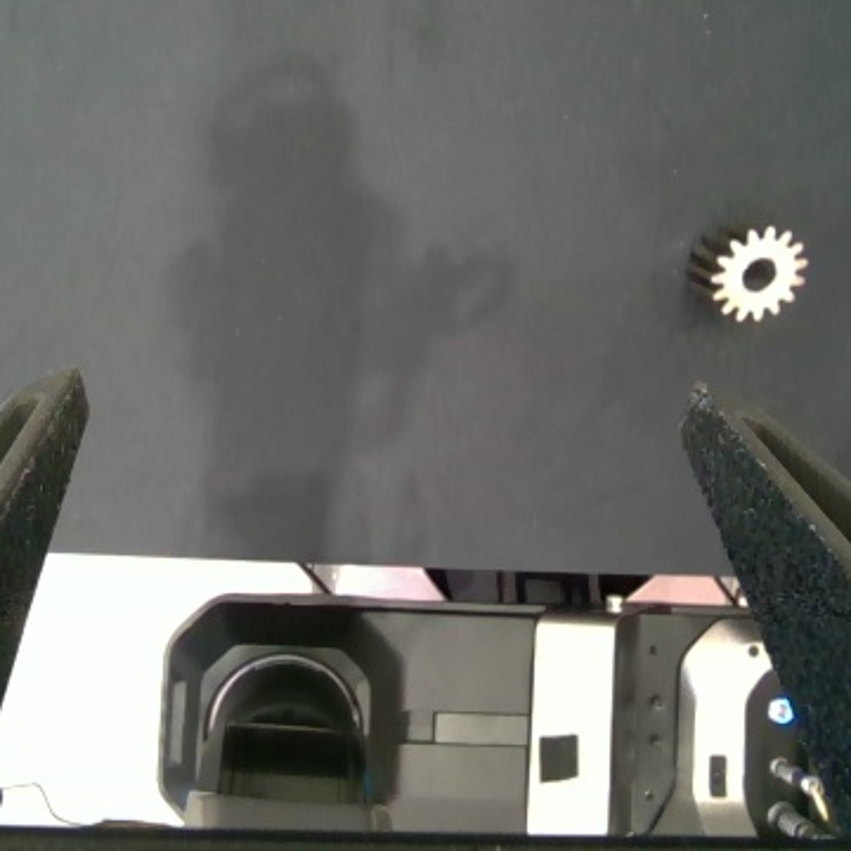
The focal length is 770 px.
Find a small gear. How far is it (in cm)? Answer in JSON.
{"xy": [750, 263], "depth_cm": 34.6}
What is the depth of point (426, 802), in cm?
48.6
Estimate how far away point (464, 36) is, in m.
0.320
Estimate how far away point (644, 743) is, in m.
0.511
